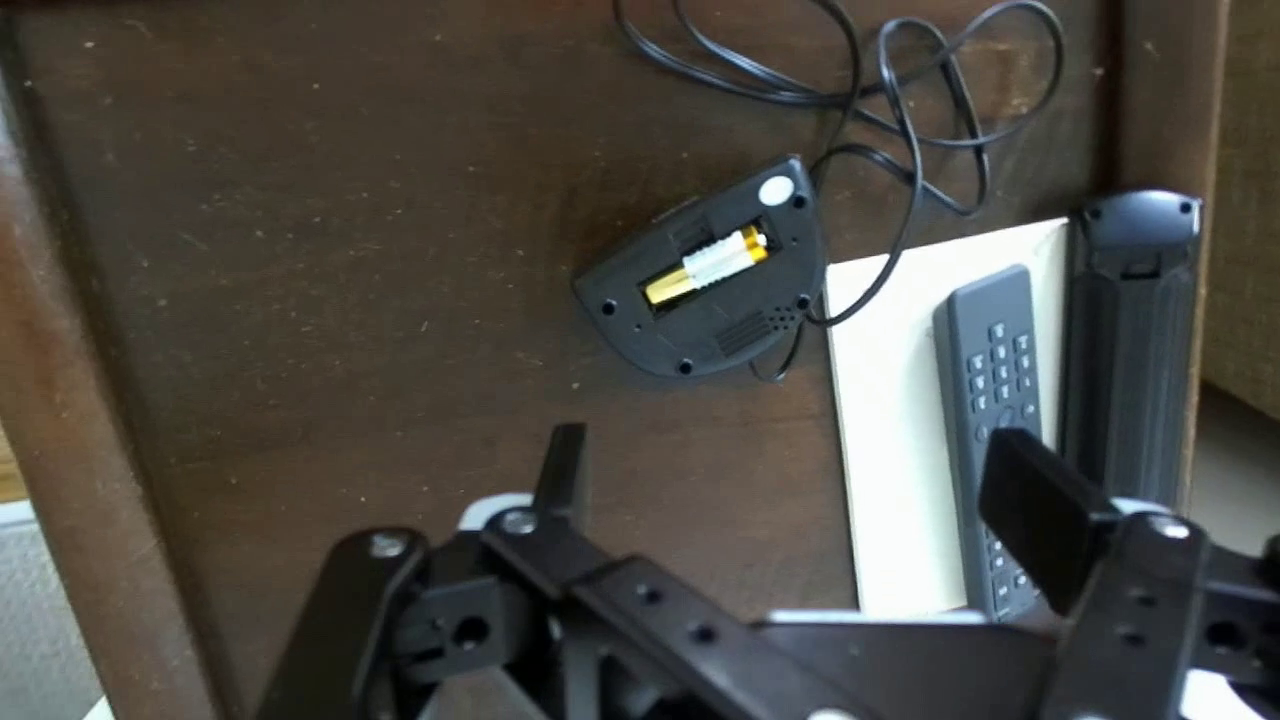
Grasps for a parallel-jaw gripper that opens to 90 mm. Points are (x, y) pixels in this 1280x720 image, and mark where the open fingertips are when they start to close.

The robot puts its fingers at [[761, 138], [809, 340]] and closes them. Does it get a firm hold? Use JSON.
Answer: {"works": true}

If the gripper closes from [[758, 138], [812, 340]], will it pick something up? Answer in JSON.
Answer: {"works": true}

